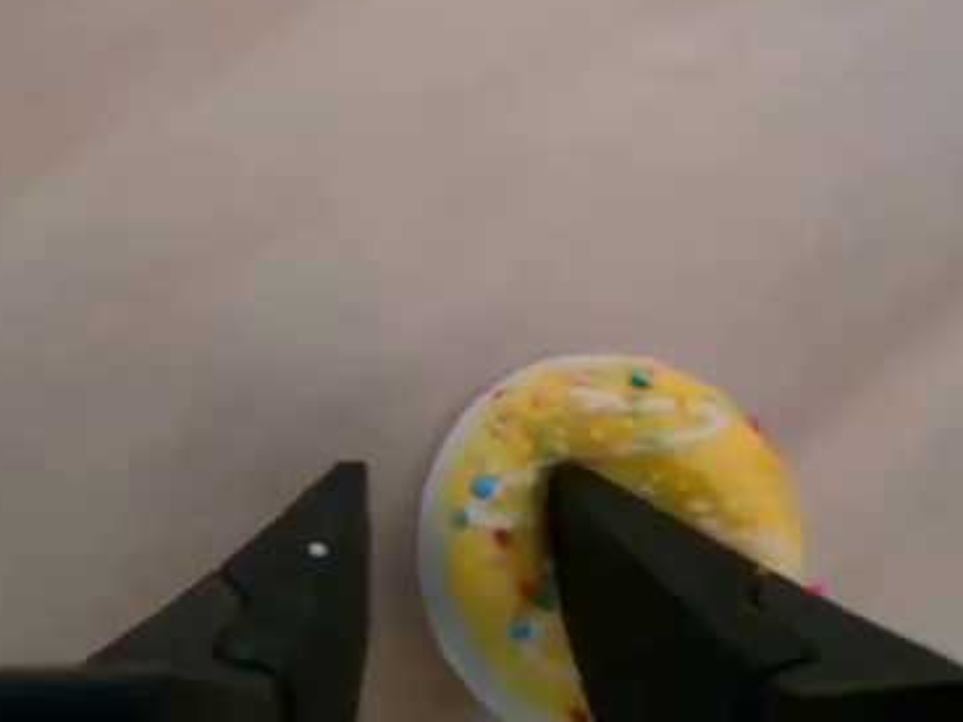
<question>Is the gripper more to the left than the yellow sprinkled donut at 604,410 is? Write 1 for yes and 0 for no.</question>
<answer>1</answer>
